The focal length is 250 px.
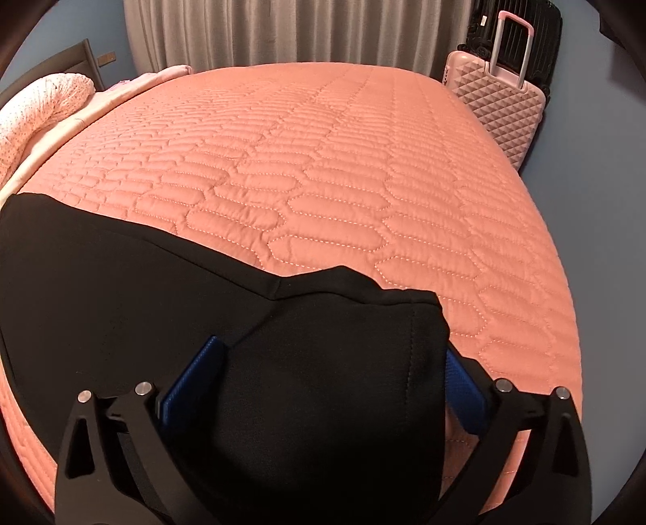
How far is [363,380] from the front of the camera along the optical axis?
9.0 centimetres

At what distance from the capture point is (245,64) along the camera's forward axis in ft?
3.139

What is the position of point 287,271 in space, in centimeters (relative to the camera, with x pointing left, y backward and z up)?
(1.6, -12.8, -0.5)

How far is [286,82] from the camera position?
392 mm

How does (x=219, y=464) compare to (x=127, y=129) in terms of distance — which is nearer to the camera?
(x=219, y=464)

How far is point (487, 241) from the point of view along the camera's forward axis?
149mm

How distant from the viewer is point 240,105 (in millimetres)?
301

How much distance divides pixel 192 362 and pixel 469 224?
19.0cm

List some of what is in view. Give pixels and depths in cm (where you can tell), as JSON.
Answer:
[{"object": "orange quilted bed", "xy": [323, 161], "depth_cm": 19.4}, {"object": "pants", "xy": [100, 262]}, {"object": "pink suitcase", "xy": [500, 109], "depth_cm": 56.1}]

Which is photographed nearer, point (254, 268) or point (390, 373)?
point (390, 373)

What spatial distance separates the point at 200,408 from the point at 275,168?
0.561ft

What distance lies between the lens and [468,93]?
1.900 feet

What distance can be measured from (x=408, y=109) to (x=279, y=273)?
33.4 cm

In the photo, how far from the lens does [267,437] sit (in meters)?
0.073

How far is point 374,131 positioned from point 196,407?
281 millimetres

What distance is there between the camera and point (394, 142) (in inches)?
8.93

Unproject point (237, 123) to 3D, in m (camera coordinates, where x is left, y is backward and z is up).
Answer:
(0.097, -0.253, 0.165)

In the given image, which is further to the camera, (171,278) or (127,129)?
(127,129)
